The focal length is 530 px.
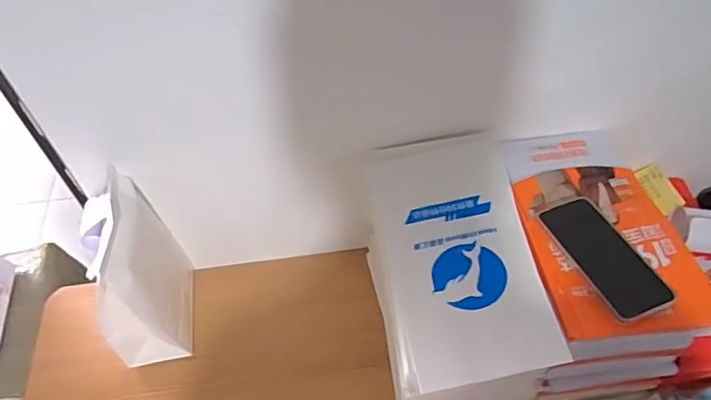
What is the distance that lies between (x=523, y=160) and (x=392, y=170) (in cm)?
17.6

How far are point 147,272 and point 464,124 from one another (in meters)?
0.414

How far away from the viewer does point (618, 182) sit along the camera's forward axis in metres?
0.659

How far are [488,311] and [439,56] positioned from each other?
0.976ft

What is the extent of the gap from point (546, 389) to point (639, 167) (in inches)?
14.54

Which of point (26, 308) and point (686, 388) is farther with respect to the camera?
point (26, 308)

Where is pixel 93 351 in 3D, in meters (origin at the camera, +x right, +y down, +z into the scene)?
(-0.354, 0.206, 0.705)

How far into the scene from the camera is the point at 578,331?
52.0 centimetres

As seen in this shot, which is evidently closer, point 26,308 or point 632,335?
point 632,335

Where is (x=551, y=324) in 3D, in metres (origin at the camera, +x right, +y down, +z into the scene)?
(0.197, 0.125, 0.528)

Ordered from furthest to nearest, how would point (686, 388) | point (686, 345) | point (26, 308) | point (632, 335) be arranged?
1. point (26, 308)
2. point (686, 388)
3. point (686, 345)
4. point (632, 335)

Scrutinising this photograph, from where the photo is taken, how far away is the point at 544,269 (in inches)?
22.43

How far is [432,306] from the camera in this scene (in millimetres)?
549

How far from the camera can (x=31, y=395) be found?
0.677m

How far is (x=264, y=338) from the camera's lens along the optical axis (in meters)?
0.752

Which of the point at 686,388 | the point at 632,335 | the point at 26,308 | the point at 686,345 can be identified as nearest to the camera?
the point at 632,335

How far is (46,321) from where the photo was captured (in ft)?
2.429

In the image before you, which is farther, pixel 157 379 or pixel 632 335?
pixel 157 379

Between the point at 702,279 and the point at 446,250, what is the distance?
10.39 inches

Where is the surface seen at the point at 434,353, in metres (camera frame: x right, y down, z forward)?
(0.078, 0.153, 0.519)

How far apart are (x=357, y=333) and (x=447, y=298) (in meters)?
0.232

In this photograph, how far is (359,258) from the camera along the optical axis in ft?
2.739

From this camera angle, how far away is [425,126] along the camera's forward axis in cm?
64.1
